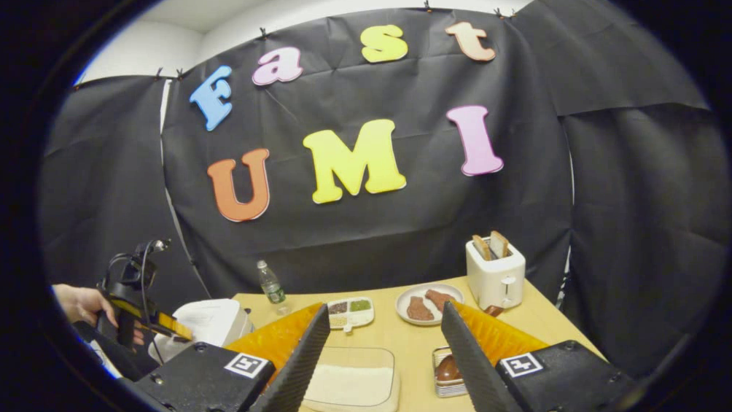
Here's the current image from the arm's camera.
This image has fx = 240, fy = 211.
So how far away from us is the spot at (x=436, y=72) in this picture? Use m. Return JSON. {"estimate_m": 0.783}
the depth at the spot at (x=485, y=187)? Use m. Return JSON. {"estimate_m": 0.811}
So how far away from us is the spot at (x=289, y=61) in this picture? Use m. Return JSON. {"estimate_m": 0.819}
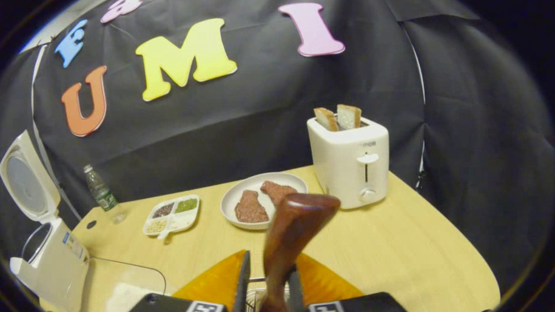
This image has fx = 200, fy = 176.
So how far away from us is the spot at (x=265, y=202) in this picture? Use m. Return JSON. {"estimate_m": 0.422}
the depth at the spot at (x=252, y=123)? Use m. Return JSON. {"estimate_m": 0.626}
So how far away from us is the spot at (x=358, y=236) in this picture? Use m. Return JSON. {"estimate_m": 0.280}
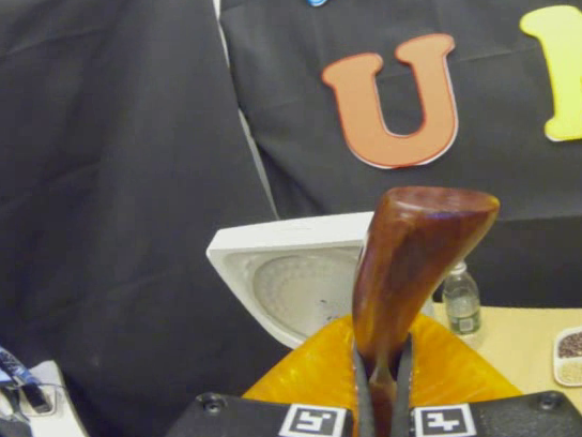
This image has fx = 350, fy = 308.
So how far away from us is the spot at (x=447, y=75) in this picture? Use m. Return JSON. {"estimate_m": 0.583}
the depth at the spot at (x=506, y=79)? Use m. Return JSON. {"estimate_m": 0.512}
So how far away from us is the spot at (x=402, y=407) in this picture? Use m. Return JSON. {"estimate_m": 0.073}
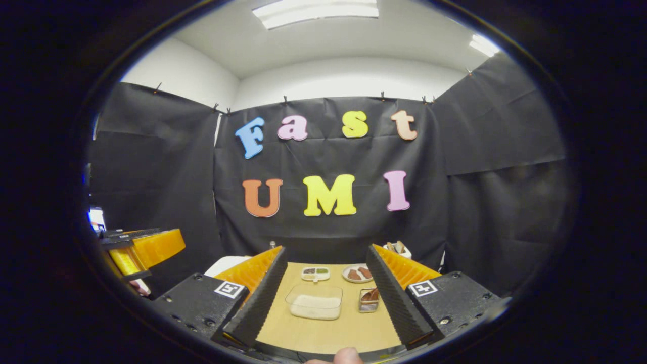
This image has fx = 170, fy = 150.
So how far away from us is the spot at (x=321, y=121) in this picture? Use m. Return JSON. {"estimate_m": 1.184}
the depth at the spot at (x=323, y=135)? Use m. Return JSON. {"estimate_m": 1.168}
So how far away from us is the spot at (x=267, y=259) in this picture? Use m. Return JSON. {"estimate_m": 0.119}
